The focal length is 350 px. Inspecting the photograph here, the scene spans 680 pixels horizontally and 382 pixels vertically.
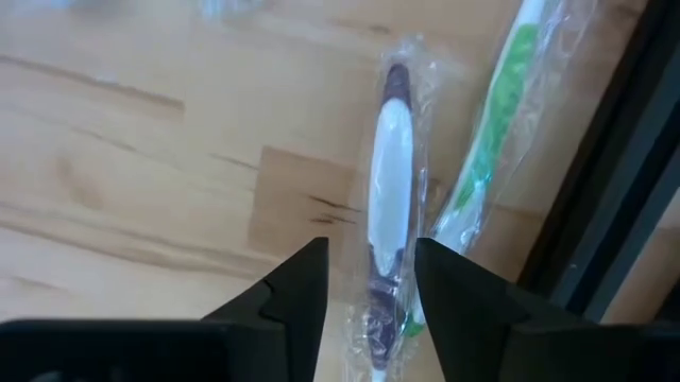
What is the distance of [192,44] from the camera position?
117 mm

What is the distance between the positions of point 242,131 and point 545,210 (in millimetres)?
112

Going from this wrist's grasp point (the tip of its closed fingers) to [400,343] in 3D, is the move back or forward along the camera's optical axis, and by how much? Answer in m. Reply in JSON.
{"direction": "forward", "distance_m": 0.031}

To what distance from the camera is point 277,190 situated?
13.0 cm

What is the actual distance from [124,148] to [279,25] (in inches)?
2.98

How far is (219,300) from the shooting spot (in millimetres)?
149

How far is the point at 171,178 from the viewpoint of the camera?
13.3 cm

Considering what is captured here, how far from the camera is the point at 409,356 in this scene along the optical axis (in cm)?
14.3

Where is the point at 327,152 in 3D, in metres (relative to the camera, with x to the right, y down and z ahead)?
(-0.004, -0.015, 0.124)

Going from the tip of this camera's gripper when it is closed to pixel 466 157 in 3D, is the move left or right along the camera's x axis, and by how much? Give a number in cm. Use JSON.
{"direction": "right", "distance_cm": 3.2}

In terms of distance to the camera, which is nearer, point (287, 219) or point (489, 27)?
point (489, 27)

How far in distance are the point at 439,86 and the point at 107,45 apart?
0.116 metres

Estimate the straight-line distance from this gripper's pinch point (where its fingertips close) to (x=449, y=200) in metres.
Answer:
0.033

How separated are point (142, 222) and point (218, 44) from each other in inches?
3.07

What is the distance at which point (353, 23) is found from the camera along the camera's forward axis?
11.0 centimetres

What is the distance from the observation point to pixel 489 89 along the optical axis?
0.109 metres

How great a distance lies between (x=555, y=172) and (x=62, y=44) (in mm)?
178

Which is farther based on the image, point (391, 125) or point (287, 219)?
point (287, 219)

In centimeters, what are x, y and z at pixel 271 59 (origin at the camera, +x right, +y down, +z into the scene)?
(-2.3, -4.5, 11.6)

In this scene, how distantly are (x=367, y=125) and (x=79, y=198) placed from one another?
4.77 inches

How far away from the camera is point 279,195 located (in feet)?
0.429

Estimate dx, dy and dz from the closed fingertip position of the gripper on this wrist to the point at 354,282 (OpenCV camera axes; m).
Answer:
(-0.005, 0.018, 0.030)

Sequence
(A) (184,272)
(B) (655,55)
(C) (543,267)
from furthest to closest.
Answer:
(A) (184,272) → (C) (543,267) → (B) (655,55)

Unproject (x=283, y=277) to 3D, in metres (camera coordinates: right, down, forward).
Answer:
(-0.012, 0.018, 0.075)

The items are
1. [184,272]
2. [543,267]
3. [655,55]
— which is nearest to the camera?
[655,55]

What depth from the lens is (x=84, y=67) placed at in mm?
123
